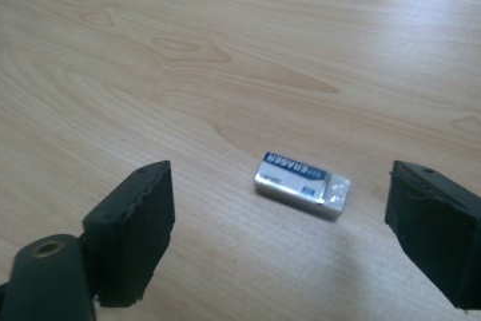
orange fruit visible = No
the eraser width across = 1.9 centimetres
